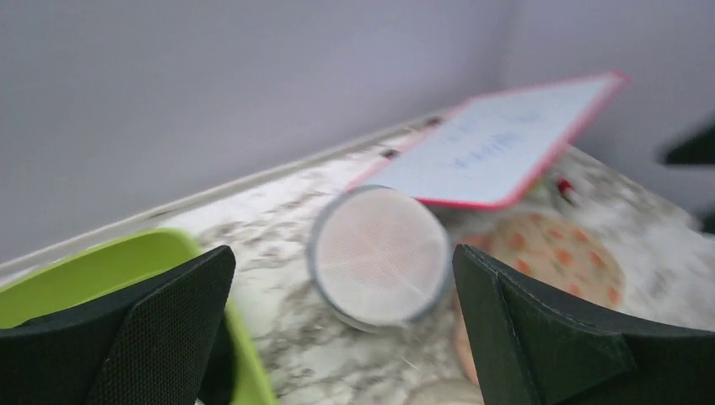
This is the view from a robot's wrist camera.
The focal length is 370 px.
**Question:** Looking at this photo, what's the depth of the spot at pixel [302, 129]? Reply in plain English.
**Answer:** The distance from the camera to the spot at pixel [302, 129] is 69.1cm.

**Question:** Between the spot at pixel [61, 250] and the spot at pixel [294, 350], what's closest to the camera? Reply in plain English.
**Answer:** Between the spot at pixel [61, 250] and the spot at pixel [294, 350], the one that comes first in depth is the spot at pixel [294, 350].

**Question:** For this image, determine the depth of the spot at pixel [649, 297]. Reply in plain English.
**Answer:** The spot at pixel [649, 297] is at a depth of 50.6cm.

